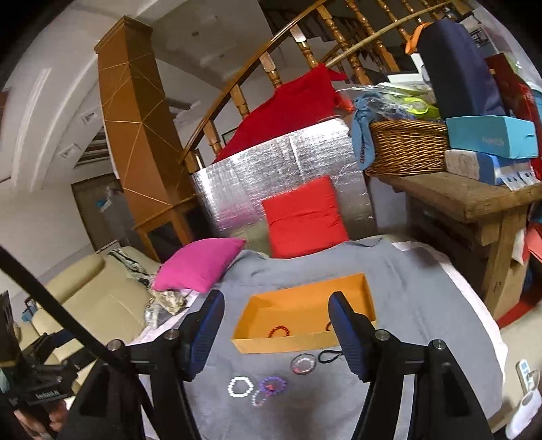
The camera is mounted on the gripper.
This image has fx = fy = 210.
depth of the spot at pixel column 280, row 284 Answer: 788mm
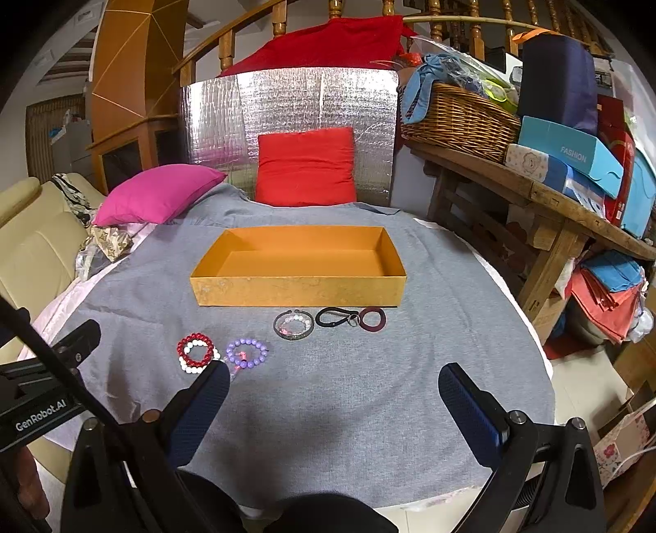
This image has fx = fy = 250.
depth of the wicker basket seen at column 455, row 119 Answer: 568mm
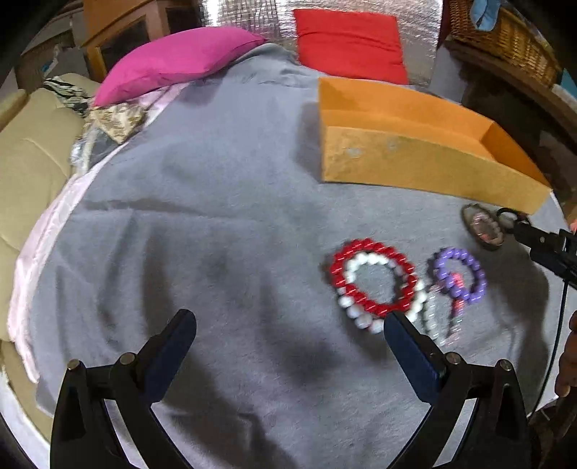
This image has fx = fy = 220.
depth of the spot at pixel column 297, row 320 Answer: 144mm
